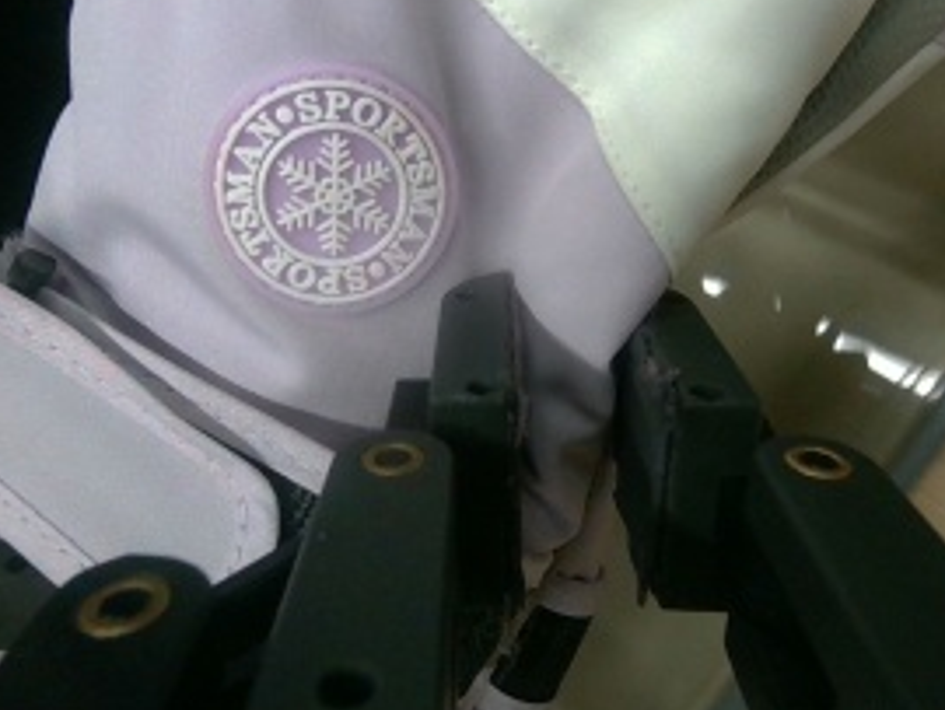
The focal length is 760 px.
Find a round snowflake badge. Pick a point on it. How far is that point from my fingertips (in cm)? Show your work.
Where the fingertips would meet: at (545, 351), depth ≈ 11.2 cm
Round snowflake badge: at (334, 187), depth ≈ 8.7 cm
Forward = object depth - fingertip depth = 8.7 - 11.2 = -2.5 cm
Right of the fingertips ≈ -2.6 cm
Down from the fingertips ≈ -2.0 cm
Distance = sqrt(forward^2 + right^2 + down^2) = sqrt((-2.5)^2 + (-2.6)^2 + (-2.0)^2) = 4.1 cm
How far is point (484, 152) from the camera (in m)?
0.09
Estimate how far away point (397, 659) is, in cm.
5.0
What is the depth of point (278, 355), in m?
0.09
